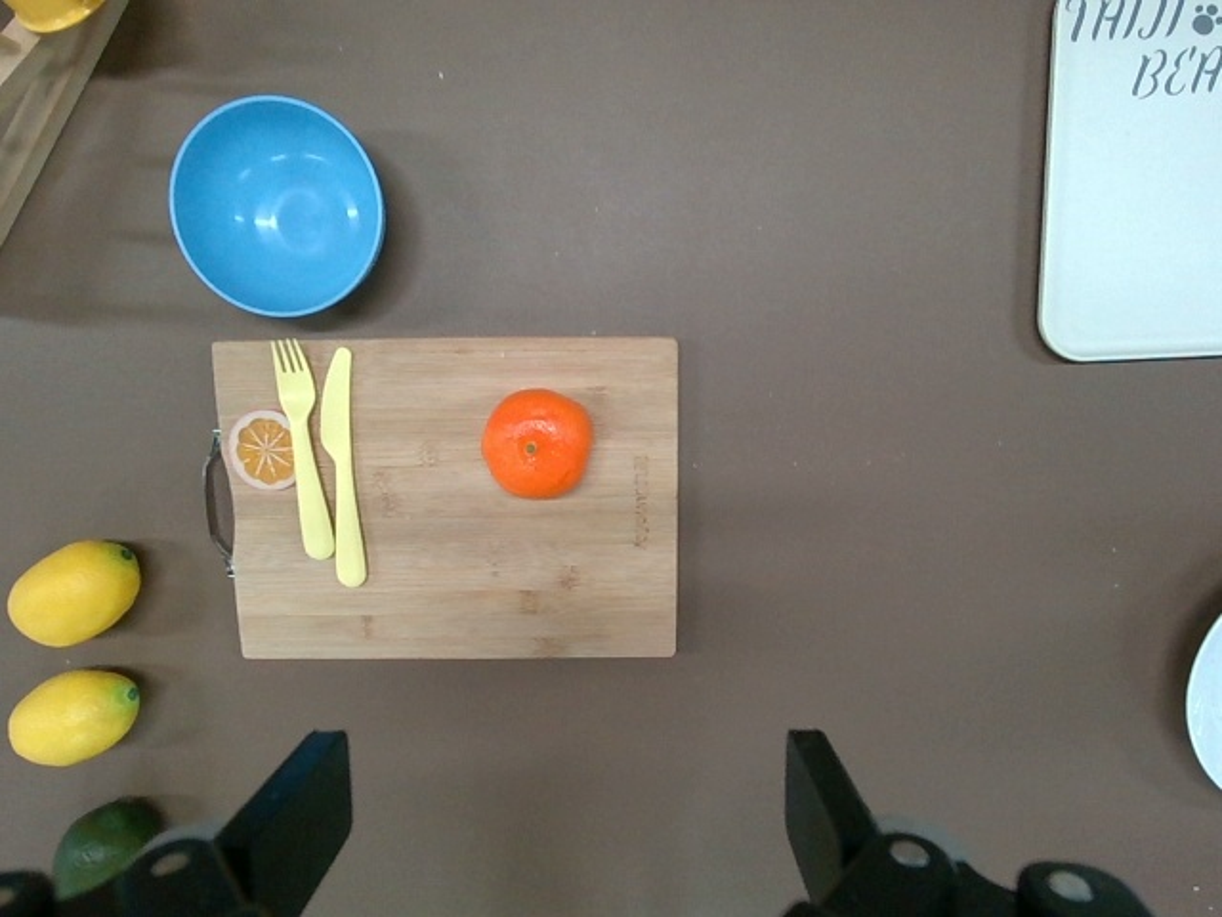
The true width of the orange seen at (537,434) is 67mm.
